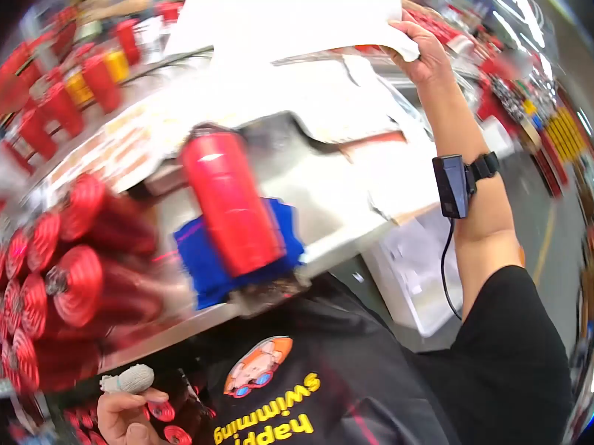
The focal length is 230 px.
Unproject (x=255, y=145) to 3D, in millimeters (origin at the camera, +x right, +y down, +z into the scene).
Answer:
(-75, -142, 398)

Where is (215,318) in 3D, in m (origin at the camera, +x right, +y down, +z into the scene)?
(-0.113, 0.132, 0.283)

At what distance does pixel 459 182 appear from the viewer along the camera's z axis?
0.644ft

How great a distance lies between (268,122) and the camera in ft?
1.30

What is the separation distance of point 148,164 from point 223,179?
17.1 centimetres

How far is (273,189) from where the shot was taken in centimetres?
64.2

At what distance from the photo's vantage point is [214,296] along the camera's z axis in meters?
0.29

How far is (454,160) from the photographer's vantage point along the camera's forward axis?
7.60 inches

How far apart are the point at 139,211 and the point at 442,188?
0.44 metres

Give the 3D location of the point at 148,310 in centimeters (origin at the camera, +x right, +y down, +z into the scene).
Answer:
(-21.1, 12.3, 25.8)

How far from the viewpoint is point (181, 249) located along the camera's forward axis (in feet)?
1.05

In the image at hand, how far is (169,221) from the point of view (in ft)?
1.09

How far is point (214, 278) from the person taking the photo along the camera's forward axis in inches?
11.92

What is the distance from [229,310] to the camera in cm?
28.1

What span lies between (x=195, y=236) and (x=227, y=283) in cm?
8.9
